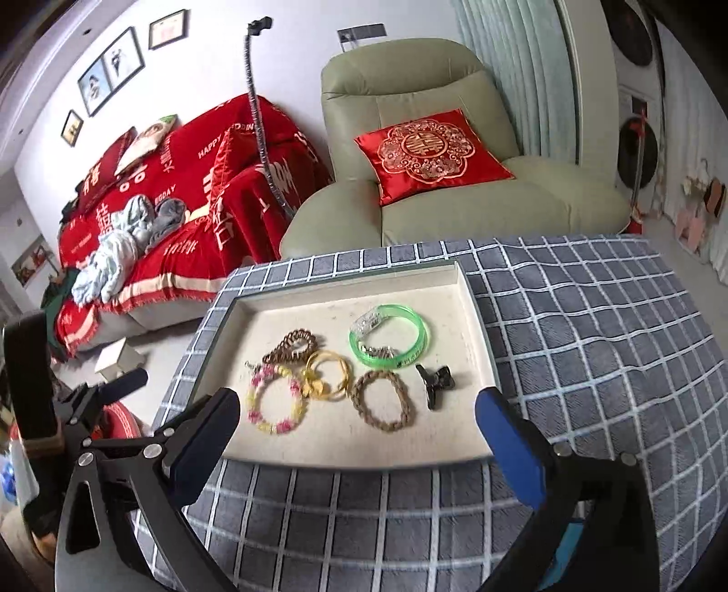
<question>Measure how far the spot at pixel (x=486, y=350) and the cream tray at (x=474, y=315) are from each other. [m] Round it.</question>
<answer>About 0.04 m.</answer>
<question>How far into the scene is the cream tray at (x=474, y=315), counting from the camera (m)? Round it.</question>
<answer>About 0.25 m.</answer>
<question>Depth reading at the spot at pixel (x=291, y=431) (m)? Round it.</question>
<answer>About 0.23 m.</answer>
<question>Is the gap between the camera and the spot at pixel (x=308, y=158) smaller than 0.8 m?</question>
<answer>No.</answer>
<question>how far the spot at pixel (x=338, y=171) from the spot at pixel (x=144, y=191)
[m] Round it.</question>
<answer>About 1.24 m.</answer>
